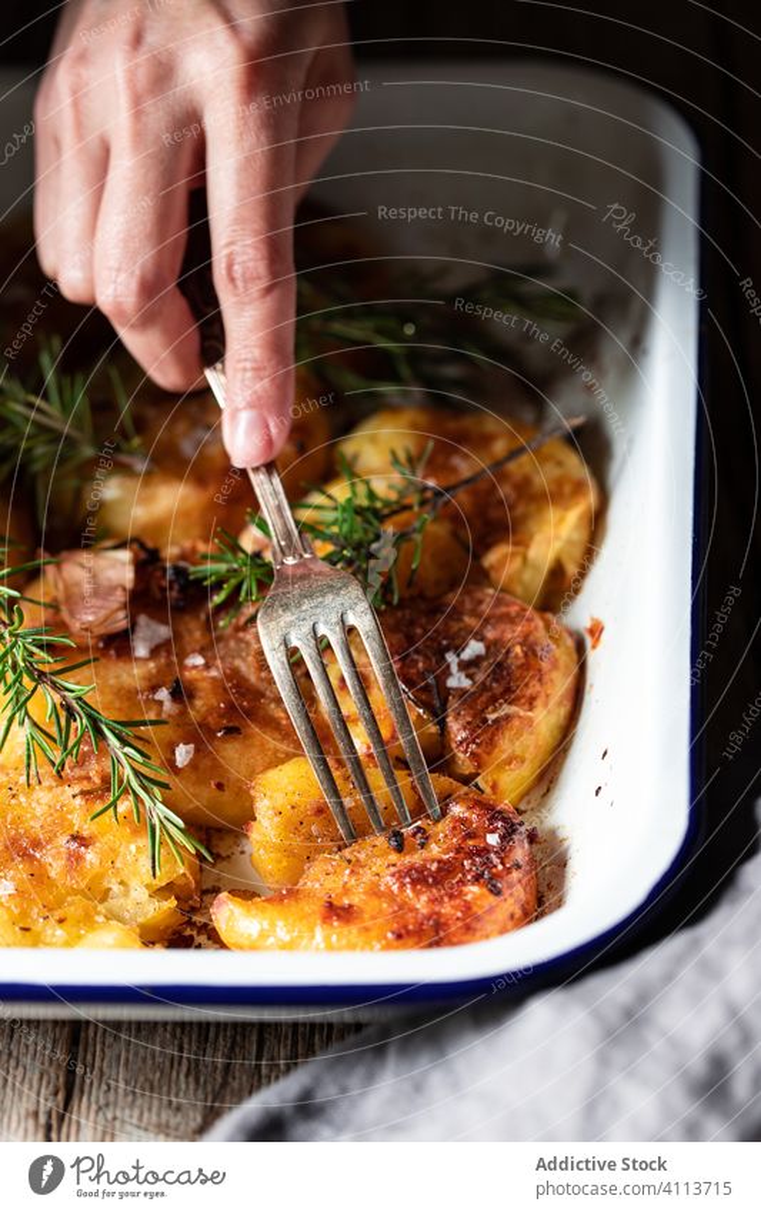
depth of the roasted potato at (400, 888)
Measure in millimeters.
Around 398 mm
Depth to the rosemary sprig at (356, 528), please. Measure in millimeters.
Around 453 mm
the depth at the metal fork at (304, 628)? Measure in millimeters.
Around 425 mm
The surface at (394, 281) or the surface at (489, 674): which one is nearer the camera?
The surface at (489, 674)
